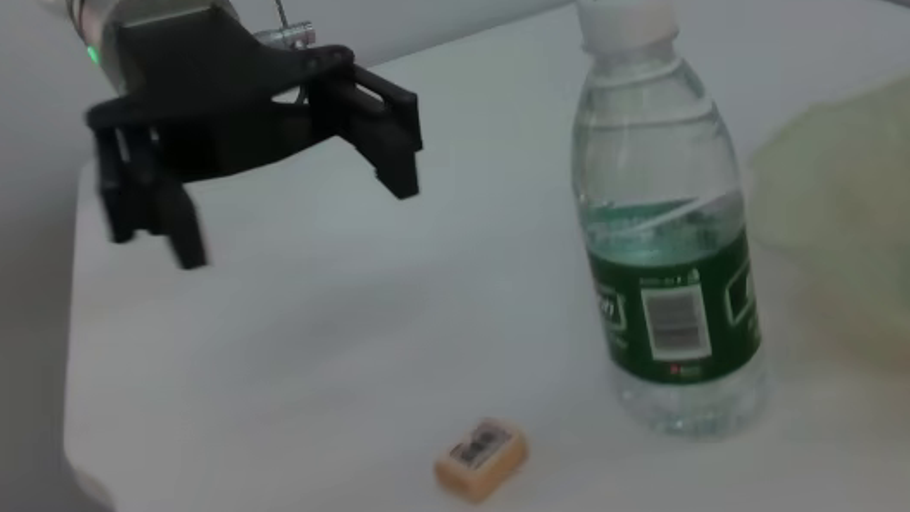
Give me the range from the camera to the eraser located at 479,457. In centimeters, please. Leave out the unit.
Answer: 41
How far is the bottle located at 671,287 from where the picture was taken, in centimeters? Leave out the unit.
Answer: 38
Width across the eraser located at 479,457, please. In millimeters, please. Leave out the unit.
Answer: 22
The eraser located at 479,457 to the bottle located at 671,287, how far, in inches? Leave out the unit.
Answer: 4
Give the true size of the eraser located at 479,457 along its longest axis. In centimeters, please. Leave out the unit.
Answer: 4
